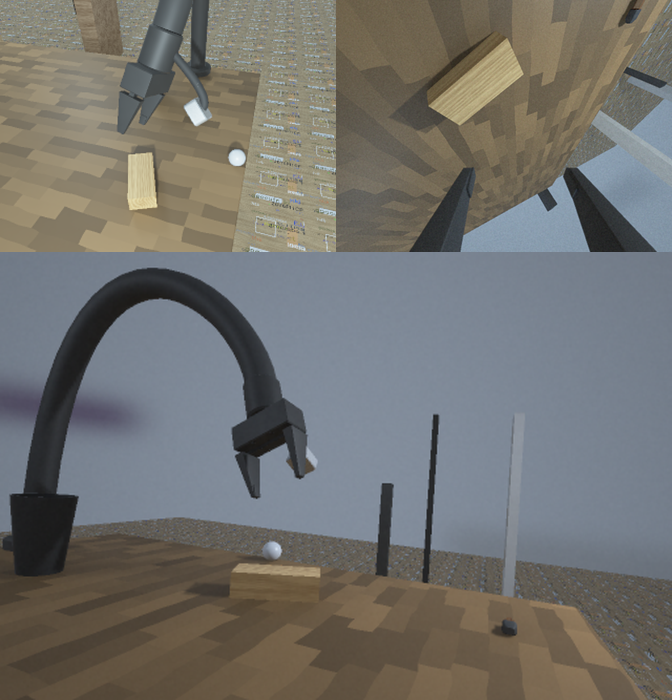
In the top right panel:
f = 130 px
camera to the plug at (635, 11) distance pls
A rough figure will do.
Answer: ~0.22 m
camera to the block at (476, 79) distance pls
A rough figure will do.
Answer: ~0.16 m
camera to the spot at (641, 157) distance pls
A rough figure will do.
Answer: ~1.64 m
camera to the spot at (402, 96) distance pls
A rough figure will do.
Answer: ~0.17 m
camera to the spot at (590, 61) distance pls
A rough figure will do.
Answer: ~0.27 m
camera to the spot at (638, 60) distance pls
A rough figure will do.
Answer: ~1.53 m
